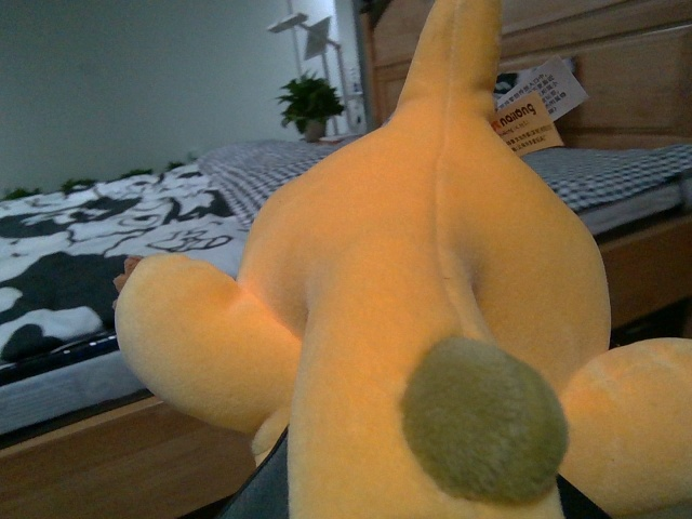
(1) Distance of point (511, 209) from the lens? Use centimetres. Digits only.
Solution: 12
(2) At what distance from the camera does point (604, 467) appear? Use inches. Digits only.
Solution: 4
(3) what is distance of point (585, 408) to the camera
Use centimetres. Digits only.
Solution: 11
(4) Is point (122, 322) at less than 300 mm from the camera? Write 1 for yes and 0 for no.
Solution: 1
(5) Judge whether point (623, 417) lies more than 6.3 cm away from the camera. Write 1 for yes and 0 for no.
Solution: 1
